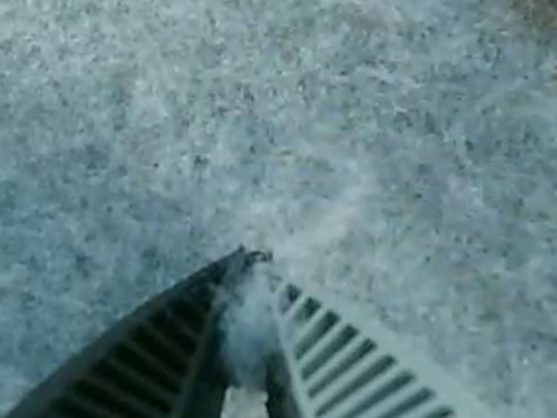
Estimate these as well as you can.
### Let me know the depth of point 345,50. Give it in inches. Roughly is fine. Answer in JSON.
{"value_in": 6}

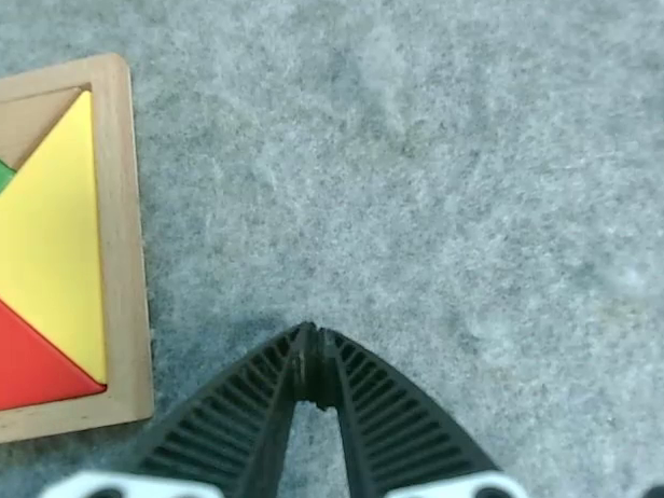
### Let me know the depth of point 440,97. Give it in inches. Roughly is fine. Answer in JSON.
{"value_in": 6}

